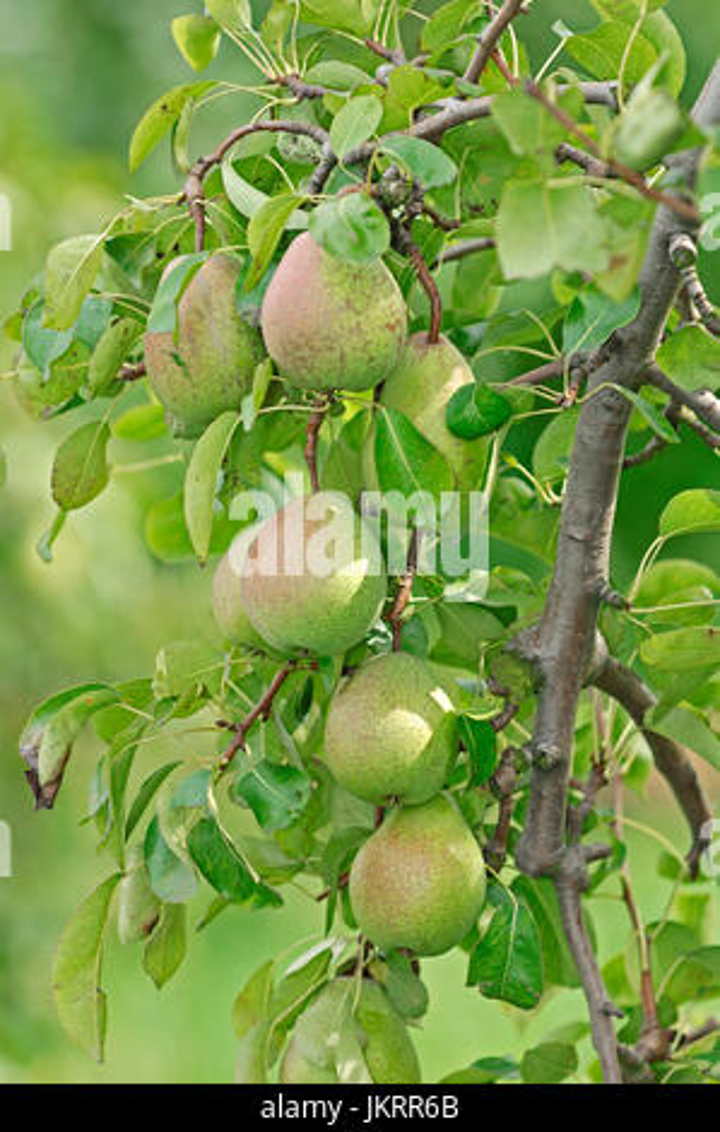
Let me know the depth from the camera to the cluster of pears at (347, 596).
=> approx. 987 mm
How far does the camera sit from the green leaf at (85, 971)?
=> approx. 1055 mm
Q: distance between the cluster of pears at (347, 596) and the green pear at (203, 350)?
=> approx. 127 mm
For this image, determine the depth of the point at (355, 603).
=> approx. 992 mm
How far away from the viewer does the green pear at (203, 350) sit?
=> approx. 1000 mm
